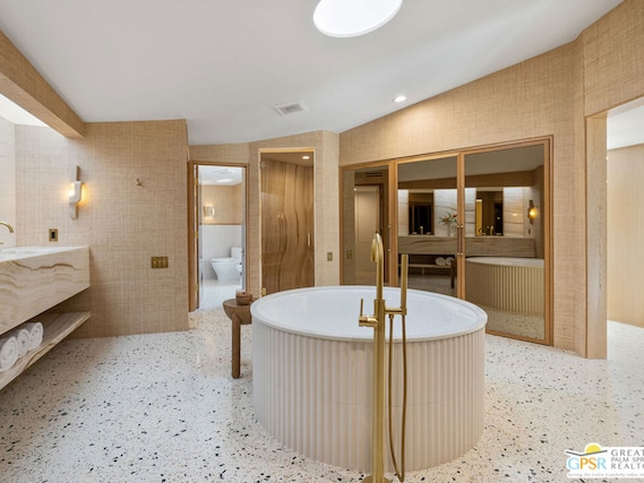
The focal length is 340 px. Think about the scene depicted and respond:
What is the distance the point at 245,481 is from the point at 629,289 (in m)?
4.39

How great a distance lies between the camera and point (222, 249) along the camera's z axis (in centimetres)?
685

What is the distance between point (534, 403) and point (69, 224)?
4.05 metres

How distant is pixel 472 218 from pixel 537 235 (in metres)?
0.58

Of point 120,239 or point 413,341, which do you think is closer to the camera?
point 413,341

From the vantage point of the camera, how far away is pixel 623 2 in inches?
92.6

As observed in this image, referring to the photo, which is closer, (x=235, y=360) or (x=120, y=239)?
(x=235, y=360)

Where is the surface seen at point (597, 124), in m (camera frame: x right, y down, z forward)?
(2.15, -0.91, 2.74)

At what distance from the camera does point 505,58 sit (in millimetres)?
3015

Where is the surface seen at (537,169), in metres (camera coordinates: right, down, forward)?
(1.96, -0.66, 3.17)

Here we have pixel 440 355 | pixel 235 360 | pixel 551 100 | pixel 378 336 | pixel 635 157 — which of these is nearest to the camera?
pixel 378 336

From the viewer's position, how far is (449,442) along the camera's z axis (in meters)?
1.55

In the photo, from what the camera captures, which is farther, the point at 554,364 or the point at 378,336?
the point at 554,364

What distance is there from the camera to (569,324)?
2989 millimetres

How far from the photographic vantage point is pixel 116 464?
1.50 metres

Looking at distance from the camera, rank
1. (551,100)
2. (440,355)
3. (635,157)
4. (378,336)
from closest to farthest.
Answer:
(378,336) < (440,355) < (551,100) < (635,157)

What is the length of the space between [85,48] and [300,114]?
1.97m

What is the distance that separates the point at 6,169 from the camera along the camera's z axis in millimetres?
2852

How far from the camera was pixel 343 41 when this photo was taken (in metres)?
2.25

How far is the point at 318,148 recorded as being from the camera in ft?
14.0

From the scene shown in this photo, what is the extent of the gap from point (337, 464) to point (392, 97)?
128 inches

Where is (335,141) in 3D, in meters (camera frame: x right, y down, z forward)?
(0.17, -1.30, 4.41)

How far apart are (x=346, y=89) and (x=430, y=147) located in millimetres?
1197
